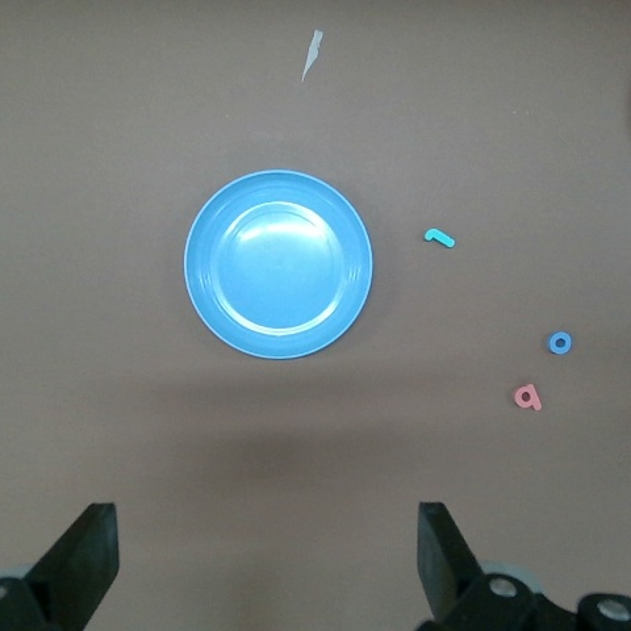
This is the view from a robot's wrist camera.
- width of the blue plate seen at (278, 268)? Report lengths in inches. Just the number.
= 7.7
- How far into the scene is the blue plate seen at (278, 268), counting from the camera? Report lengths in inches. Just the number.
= 21.7
